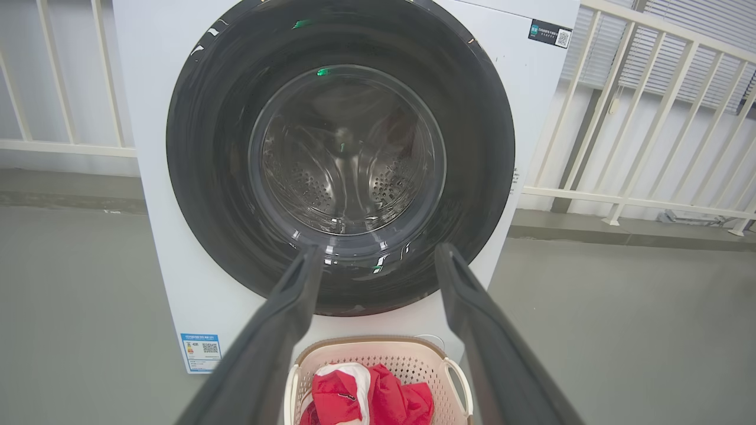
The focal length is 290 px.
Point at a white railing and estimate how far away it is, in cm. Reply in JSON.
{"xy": [623, 196], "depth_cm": 152.7}
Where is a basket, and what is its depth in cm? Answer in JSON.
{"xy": [416, 360], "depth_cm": 61.6}
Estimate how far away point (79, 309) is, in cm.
74.2
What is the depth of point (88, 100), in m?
1.177
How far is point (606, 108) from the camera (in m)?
1.419
